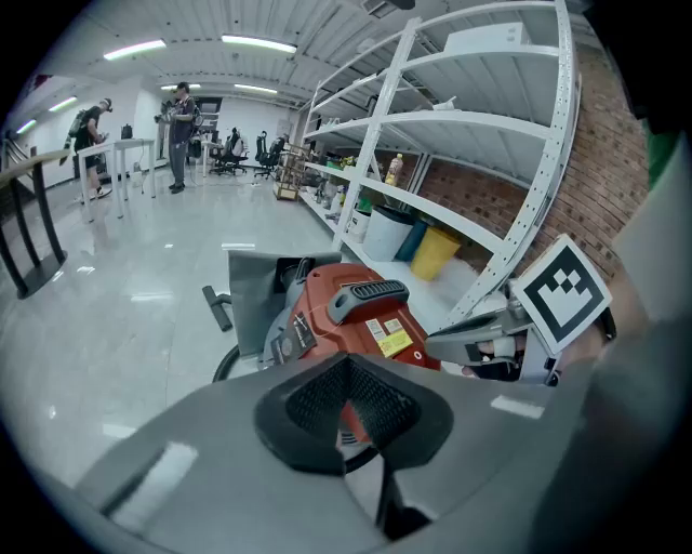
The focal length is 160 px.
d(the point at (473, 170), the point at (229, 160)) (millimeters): 4854
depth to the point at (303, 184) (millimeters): 2320
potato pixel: Not in this picture
